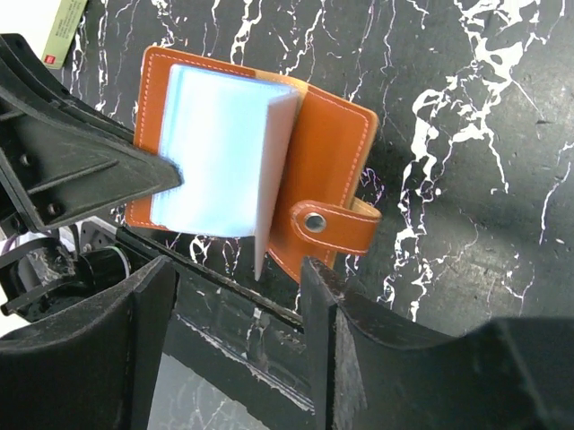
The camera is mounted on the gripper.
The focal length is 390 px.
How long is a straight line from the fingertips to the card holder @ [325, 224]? Approximately 4.6 cm.
